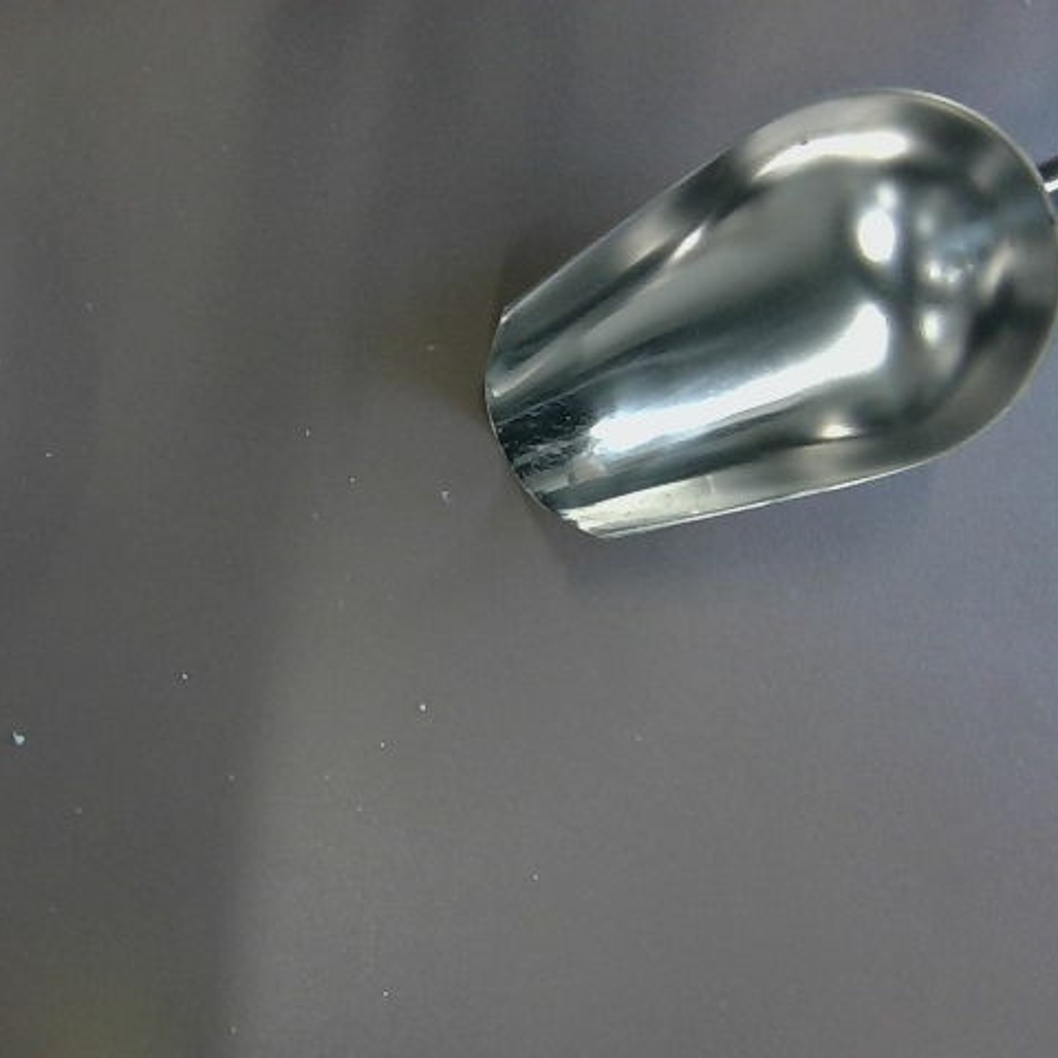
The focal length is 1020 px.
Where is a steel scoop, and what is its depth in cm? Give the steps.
Pixel: (792, 309)
Edge pixels: (756, 130), (872, 477)
Size in pixels = √((872 − 756)² + (477 − 130)²) = 366 px
True size ≈ 9.9 cm
Distance = focal length × true size / size in pixels = 1020 × 9.9 / 366 = 27.6 cm
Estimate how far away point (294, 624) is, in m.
0.299
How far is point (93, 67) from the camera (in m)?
0.290
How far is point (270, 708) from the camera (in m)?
0.300
